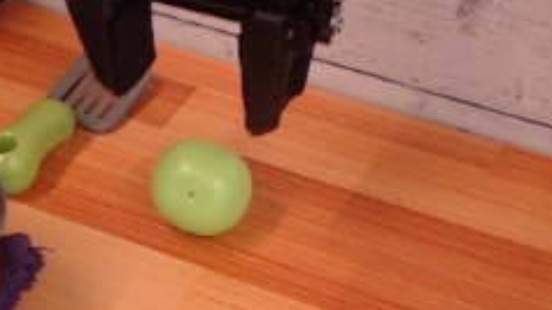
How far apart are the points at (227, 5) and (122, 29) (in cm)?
4.7
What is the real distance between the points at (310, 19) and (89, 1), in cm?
7.5
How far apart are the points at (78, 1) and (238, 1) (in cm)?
5.5
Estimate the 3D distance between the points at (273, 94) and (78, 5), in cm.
7.1
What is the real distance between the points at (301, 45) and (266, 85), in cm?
1.6
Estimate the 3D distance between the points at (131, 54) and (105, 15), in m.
0.03
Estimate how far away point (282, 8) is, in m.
0.42
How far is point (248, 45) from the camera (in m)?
0.43
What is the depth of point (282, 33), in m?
0.42
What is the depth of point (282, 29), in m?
0.42
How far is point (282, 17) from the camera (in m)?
0.42
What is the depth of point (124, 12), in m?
0.47
